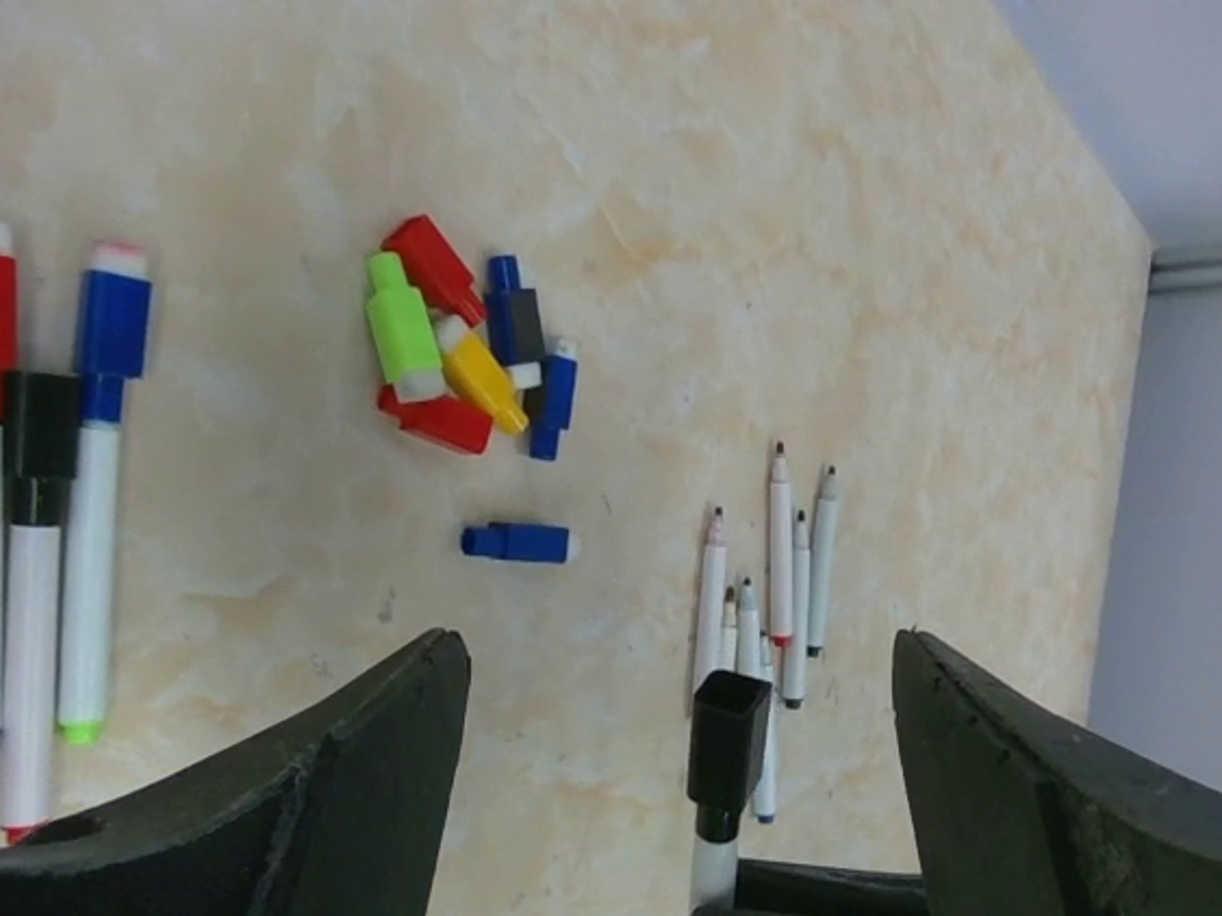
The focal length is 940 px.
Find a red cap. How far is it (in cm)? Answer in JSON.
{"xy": [439, 272], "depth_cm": 26.7}
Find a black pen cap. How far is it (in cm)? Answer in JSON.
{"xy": [35, 391], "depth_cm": 19.8}
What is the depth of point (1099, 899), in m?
0.07
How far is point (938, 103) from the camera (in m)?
0.49
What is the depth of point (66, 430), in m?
0.20
